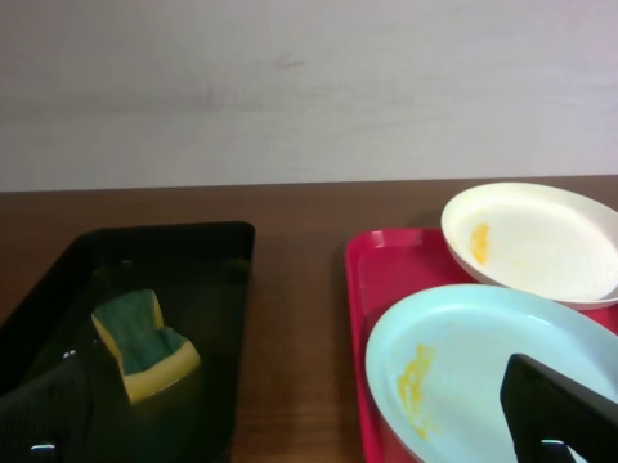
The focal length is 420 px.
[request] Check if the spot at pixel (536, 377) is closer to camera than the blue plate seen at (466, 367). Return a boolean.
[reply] true
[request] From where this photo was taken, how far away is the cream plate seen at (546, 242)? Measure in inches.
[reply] 17
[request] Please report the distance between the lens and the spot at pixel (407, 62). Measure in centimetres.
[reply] 54
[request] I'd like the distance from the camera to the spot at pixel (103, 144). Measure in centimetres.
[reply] 61
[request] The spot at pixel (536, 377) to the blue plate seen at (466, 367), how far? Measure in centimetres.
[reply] 25
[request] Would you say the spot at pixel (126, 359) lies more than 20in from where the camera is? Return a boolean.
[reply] false
